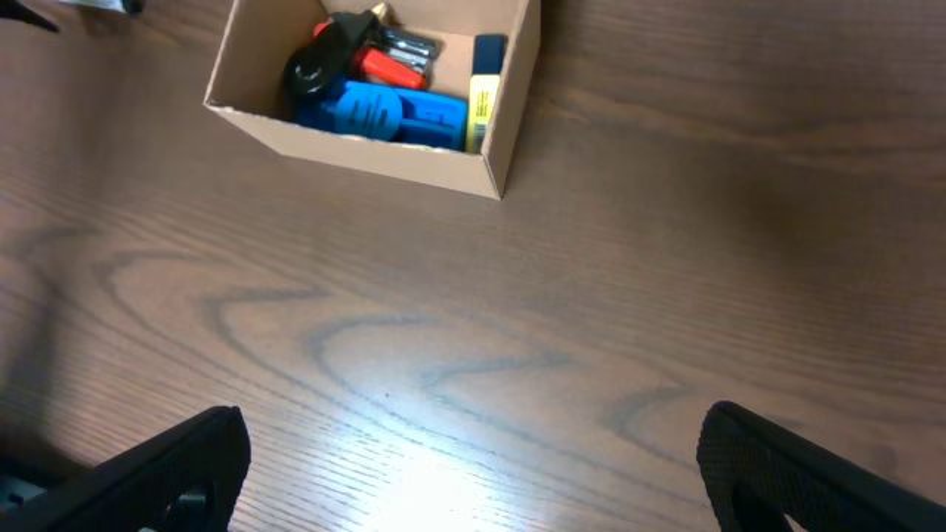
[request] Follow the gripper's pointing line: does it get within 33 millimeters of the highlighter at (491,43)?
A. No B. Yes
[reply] A. No
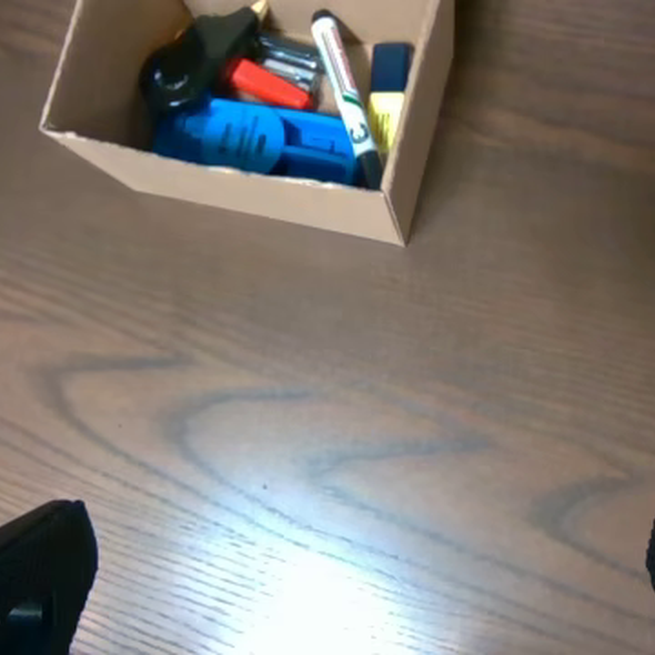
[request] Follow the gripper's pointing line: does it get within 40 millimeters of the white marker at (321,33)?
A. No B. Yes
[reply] A. No
